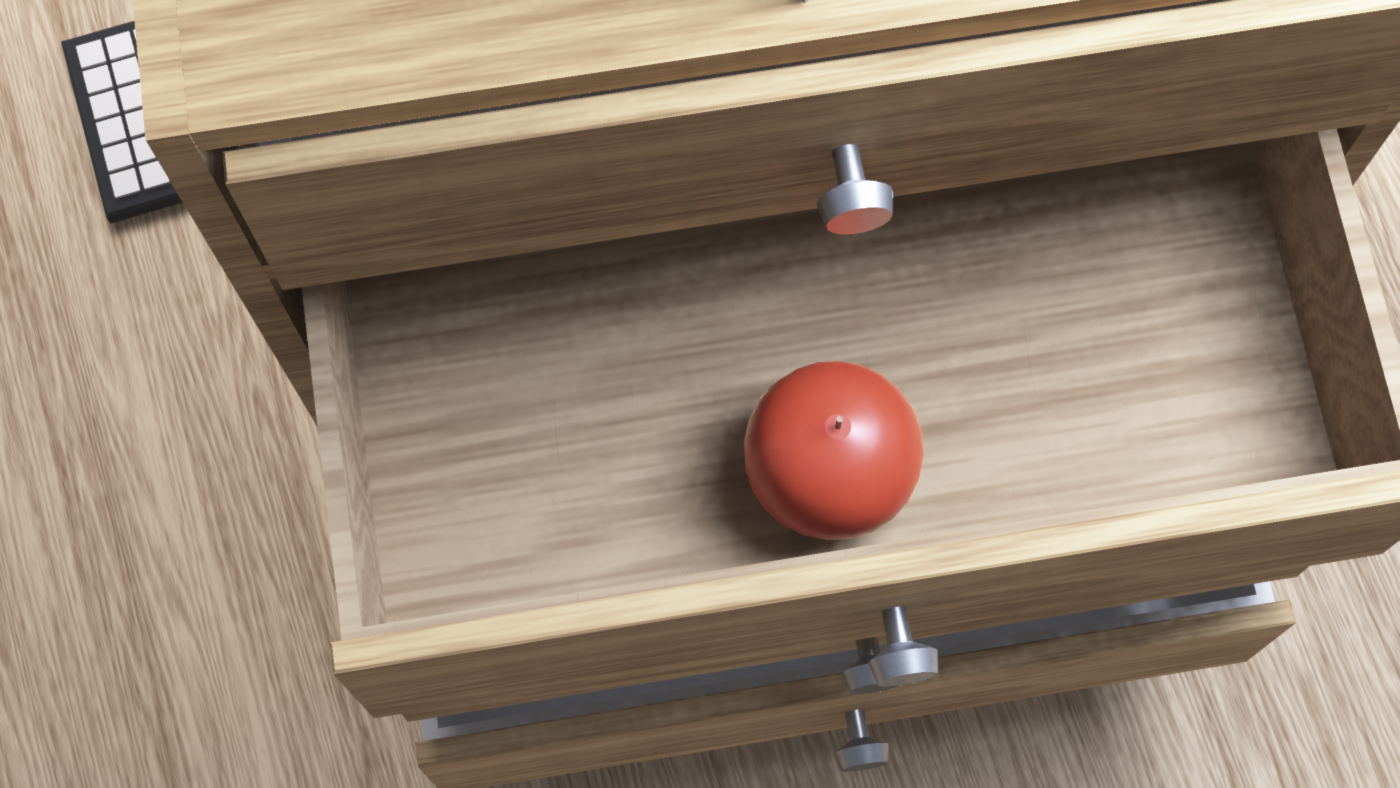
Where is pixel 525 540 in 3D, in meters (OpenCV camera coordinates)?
(-0.074, 0.062, 0.904)

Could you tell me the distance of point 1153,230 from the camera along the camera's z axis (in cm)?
94.7

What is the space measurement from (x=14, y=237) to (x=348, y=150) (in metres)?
0.712

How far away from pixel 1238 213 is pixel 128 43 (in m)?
0.759

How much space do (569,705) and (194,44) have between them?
0.508 m

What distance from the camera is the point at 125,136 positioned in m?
1.358

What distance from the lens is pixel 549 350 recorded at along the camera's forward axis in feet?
3.052

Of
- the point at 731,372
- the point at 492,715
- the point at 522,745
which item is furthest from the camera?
the point at 492,715

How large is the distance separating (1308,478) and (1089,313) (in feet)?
0.471

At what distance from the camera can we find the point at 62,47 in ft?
4.535

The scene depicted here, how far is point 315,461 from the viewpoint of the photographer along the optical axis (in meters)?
1.309

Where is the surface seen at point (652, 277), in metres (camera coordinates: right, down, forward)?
(-0.021, -0.051, 0.941)

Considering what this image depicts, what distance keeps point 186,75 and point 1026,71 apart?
285 mm

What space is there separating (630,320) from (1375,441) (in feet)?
1.038

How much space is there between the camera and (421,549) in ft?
2.964

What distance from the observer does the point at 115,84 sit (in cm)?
137.2

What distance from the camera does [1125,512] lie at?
2.699 ft

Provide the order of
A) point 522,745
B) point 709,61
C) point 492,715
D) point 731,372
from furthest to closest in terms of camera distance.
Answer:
1. point 492,715
2. point 522,745
3. point 731,372
4. point 709,61

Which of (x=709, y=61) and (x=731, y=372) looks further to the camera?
(x=731, y=372)

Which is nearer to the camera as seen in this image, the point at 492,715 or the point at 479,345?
the point at 479,345

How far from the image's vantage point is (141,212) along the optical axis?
4.444 feet

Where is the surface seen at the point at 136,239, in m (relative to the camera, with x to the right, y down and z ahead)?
(-0.358, -0.098, 1.354)
